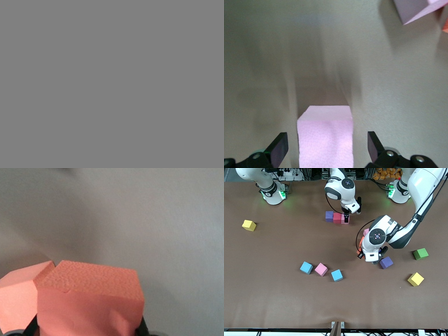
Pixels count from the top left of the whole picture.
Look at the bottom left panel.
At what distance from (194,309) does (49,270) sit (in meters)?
0.183

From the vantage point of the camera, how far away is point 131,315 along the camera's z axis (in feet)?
0.406

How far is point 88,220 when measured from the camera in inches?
10.18

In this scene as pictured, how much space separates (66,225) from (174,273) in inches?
5.50

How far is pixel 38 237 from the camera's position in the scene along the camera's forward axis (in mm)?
271

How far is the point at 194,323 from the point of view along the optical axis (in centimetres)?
28.7

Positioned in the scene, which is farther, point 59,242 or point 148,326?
point 148,326

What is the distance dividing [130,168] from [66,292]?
0.544 ft

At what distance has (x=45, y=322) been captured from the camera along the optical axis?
12.6 cm

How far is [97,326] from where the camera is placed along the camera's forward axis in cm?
12.5

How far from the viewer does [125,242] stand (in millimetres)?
262

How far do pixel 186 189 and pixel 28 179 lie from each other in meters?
0.178

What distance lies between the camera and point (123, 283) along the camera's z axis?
143 millimetres

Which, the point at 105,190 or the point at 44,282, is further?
the point at 105,190

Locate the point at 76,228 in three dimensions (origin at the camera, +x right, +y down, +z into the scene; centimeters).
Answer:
(-4.2, -2.8, 26.3)

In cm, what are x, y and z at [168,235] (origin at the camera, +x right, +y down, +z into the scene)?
(6.4, -1.9, 25.5)

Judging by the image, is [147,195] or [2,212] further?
[2,212]

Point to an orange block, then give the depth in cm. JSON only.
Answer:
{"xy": [88, 314], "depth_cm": 12.4}
